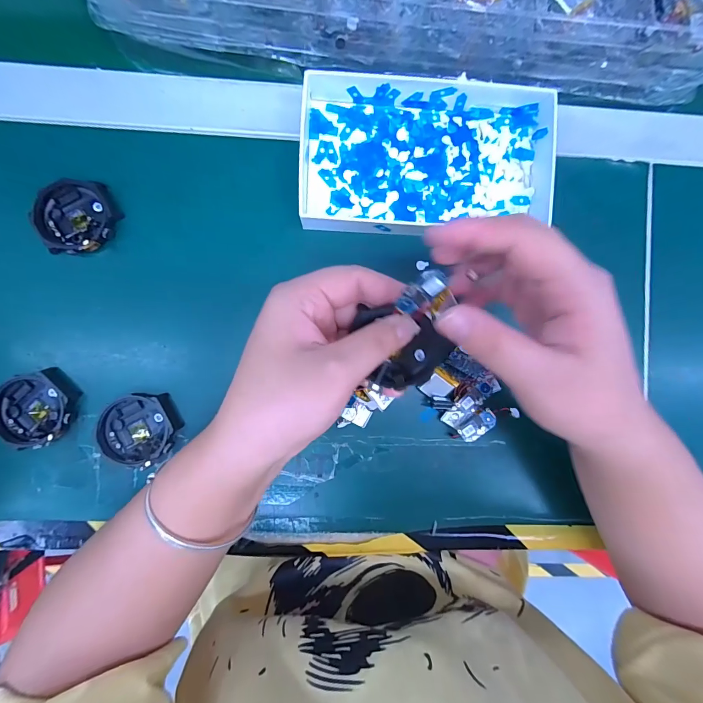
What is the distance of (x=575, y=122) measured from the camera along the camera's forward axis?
0.883 ft

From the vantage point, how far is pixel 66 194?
246 mm

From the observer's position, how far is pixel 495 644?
214mm

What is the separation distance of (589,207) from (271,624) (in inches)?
15.54

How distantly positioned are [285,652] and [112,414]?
7.58 inches

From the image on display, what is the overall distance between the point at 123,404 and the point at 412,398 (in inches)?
8.15

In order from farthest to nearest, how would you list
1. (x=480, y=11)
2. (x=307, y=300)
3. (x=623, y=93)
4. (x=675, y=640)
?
(x=623, y=93) > (x=480, y=11) > (x=675, y=640) > (x=307, y=300)

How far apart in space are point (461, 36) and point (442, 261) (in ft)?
0.62

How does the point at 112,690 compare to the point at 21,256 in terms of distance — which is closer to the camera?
the point at 112,690

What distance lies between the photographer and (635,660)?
211 millimetres

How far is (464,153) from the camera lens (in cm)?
25.8

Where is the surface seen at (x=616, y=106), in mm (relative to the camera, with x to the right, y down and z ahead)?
(209, -194, 274)

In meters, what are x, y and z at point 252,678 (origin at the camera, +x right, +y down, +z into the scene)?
(-0.057, 0.190, 0.202)

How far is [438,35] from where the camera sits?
0.25 meters

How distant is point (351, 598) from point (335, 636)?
7.1 centimetres

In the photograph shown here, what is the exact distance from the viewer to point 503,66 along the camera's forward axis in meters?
0.25

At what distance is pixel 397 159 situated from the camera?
10.12 inches

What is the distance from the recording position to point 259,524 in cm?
25.2

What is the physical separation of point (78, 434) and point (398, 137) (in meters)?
0.32

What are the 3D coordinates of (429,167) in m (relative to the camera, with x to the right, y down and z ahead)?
(0.057, -0.136, 0.257)

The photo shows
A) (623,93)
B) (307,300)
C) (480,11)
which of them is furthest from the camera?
(623,93)

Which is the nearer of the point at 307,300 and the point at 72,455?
the point at 307,300

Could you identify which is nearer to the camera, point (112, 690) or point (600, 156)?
point (112, 690)
